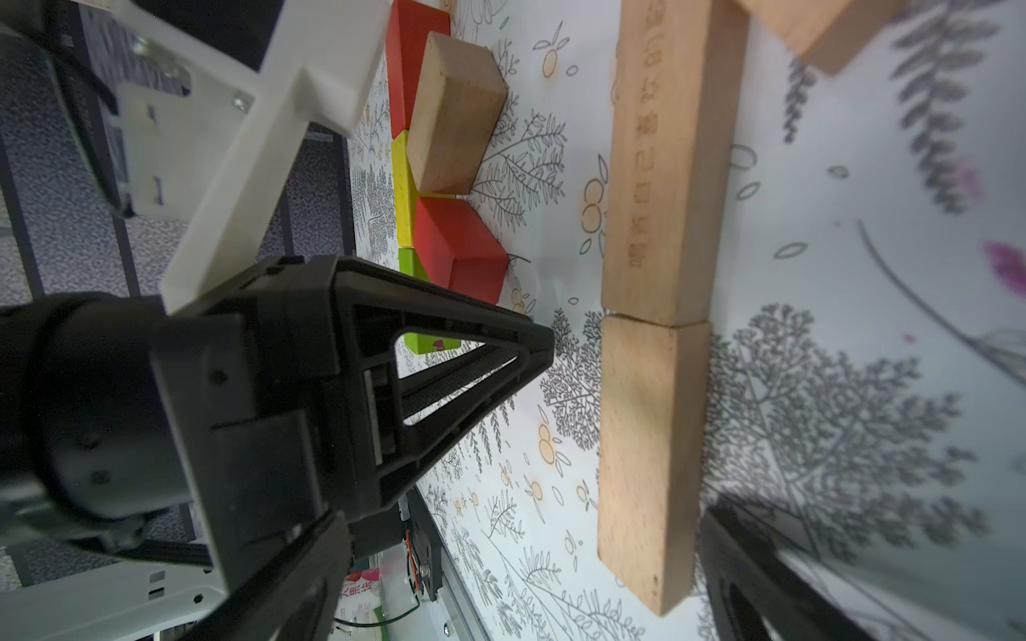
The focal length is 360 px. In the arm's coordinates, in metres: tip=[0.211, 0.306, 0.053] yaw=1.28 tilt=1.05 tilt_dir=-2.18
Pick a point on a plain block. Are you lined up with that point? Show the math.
Plain block: pixel (650, 471)
Where the gripper would land if lowered straight down: (603, 490)
Gap right in the image ≈ 0.015 m
Gap up in the image ≈ 0.015 m
Image right, in the arm's axes = (cos(yaw), sin(yaw)) = (cos(1.28), sin(1.28)) = (0.287, 0.958)
Image up, in the arm's axes = (-sin(yaw), cos(yaw)) = (-0.958, 0.287)
Move = gap right × image right + gap up × image up = 0.015 × (0.287, 0.958) + 0.015 × (-0.958, 0.287) = (-0.010, 0.019) m
Target = tip + move = (0.211, 0.306) + (-0.010, 0.019) = (0.201, 0.325) m
Distance to move = √((-0.010)² + 0.019²) = 0.021 m
Lined up (within 0.02 m)? 0.021 ≥ 0.02, so no
